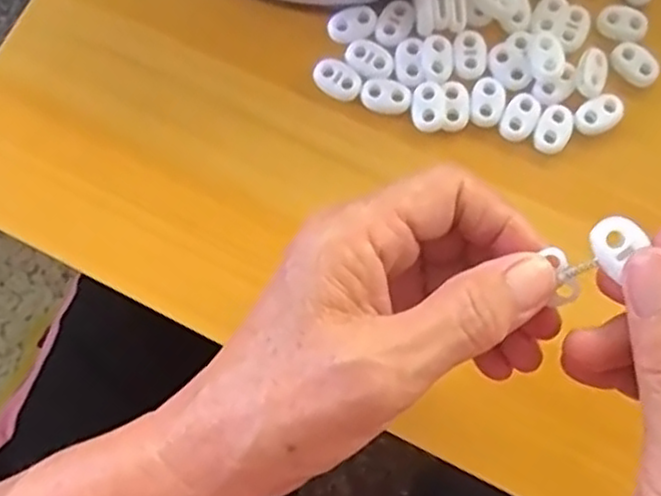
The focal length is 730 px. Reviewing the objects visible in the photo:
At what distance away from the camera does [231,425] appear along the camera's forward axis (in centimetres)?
20.8

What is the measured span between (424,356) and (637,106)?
18.9 centimetres

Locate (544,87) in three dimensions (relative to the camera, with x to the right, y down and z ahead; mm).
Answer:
(95, -71, 321)

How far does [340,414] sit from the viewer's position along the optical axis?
0.199 metres

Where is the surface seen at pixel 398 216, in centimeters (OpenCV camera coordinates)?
(2.1, -0.9, 21.9)

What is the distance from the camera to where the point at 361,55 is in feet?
1.072

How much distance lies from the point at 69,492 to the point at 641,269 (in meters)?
0.183

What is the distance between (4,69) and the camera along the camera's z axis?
336 millimetres

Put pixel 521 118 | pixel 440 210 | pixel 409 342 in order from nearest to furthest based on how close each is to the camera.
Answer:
pixel 409 342 → pixel 440 210 → pixel 521 118

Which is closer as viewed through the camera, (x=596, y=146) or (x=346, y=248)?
(x=346, y=248)

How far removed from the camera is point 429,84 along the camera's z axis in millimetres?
322

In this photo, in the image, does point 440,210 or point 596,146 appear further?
point 596,146

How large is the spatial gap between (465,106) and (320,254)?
138 millimetres

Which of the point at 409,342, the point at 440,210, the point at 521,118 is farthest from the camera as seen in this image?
the point at 521,118

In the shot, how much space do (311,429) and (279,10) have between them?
8.14 inches

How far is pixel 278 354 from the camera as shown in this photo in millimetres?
209

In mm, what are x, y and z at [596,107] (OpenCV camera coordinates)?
(117, -62, 317)

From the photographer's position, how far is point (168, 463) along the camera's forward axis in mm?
215

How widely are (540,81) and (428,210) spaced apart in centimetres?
13.2

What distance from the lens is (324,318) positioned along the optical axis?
0.209 metres

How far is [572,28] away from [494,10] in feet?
0.119

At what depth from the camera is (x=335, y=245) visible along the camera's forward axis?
0.213 meters

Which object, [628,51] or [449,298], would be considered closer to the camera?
[449,298]
